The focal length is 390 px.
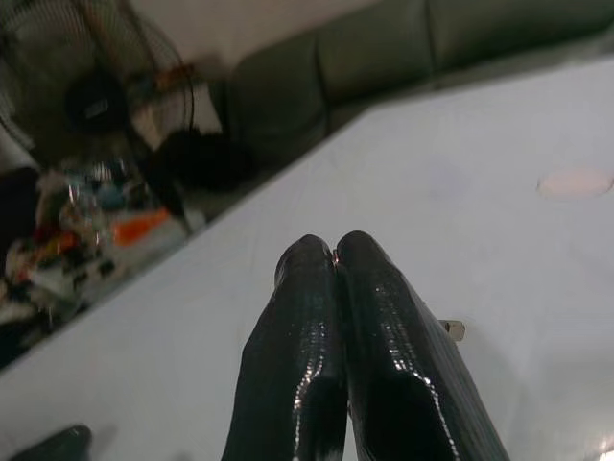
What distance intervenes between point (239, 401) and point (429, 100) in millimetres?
732

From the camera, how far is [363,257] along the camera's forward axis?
80 millimetres

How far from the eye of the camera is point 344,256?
8.5 centimetres

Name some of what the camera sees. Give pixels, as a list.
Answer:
- keys (453, 329)

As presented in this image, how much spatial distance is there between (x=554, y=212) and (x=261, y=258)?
0.240m

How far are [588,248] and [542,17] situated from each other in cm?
91.4

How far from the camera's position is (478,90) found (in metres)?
0.673

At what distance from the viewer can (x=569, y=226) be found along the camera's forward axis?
26.6cm

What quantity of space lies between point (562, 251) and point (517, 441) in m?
0.139

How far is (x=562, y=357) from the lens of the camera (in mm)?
182

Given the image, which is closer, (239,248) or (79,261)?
(239,248)

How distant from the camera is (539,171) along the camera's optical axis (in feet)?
1.139

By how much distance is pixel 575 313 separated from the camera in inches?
7.93

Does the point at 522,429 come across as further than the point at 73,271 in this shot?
No

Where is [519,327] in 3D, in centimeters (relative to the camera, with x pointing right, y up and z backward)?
(11.2, -5.2, -20.4)

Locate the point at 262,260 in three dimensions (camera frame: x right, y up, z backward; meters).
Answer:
(-0.041, -0.030, -0.357)

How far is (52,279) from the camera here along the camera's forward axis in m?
0.920

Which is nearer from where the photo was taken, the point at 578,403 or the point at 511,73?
the point at 578,403
